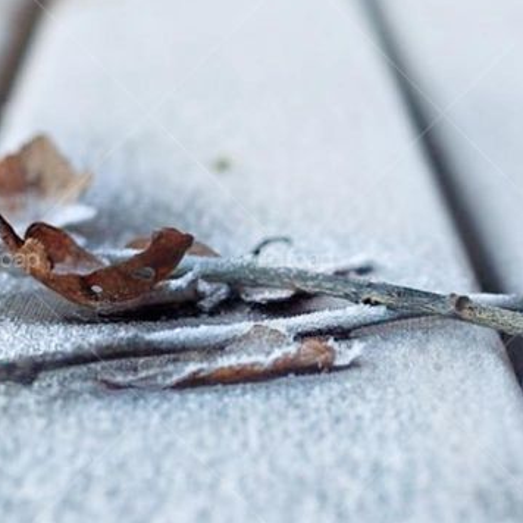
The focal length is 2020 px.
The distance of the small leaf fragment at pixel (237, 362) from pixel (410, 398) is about 3 cm.
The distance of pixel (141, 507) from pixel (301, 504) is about 2 cm.
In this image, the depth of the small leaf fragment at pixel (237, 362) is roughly 31 cm.
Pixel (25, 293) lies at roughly 35 cm from the camera.
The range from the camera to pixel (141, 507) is 28 cm.
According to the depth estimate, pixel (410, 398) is 31 cm from the camera.
